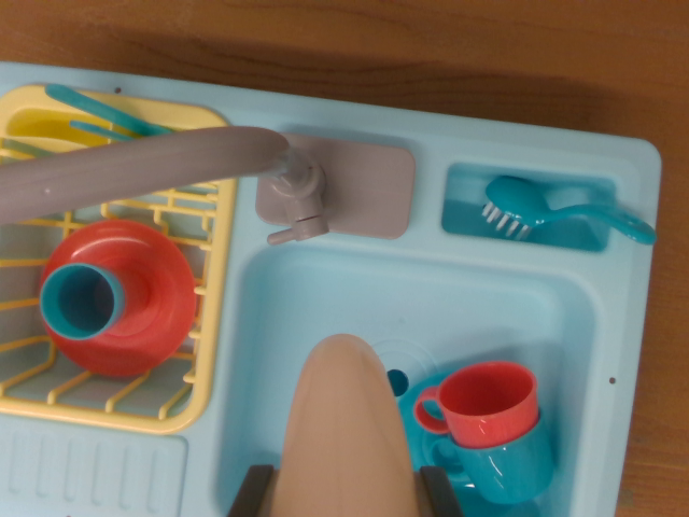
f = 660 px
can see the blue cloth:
false
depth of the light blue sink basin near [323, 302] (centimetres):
43.2
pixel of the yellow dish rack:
[205, 355]
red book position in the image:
red book not visible
